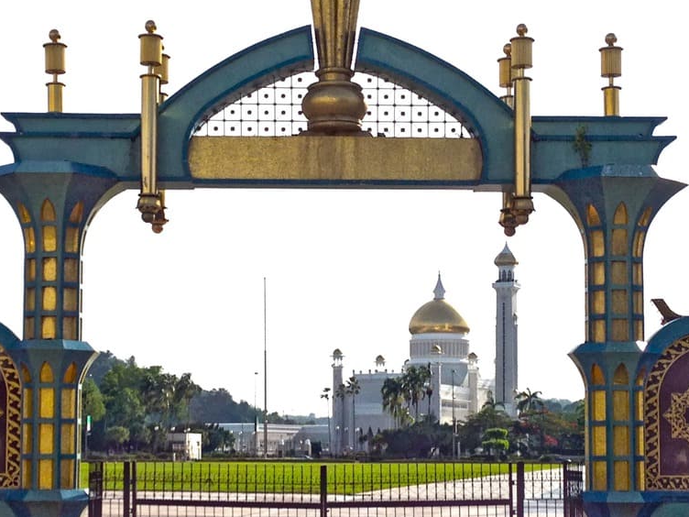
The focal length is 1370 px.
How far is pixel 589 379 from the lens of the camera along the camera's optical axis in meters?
18.4

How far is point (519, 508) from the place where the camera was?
686 inches

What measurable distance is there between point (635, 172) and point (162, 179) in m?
6.29

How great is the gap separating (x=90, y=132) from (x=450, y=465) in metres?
51.4

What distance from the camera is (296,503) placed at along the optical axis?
18.6 meters

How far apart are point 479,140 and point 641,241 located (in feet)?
8.52

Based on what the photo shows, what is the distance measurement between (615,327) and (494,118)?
3.24 m

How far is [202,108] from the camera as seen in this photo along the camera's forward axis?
18367 millimetres

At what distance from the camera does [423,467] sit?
210 feet

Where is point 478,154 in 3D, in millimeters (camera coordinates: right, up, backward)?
(1801, 1395, -18511)

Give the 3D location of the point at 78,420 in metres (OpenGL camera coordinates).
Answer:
(-3.58, -2.18, -18.39)

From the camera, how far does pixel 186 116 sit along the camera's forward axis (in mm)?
18408

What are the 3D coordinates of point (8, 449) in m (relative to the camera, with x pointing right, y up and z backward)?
(-4.47, -2.54, -18.16)

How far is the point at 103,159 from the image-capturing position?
18.6 m

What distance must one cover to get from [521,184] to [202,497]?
53.4ft

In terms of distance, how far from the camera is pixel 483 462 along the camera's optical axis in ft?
233

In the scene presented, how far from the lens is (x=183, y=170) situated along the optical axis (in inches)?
722

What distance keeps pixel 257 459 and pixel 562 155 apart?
5264cm
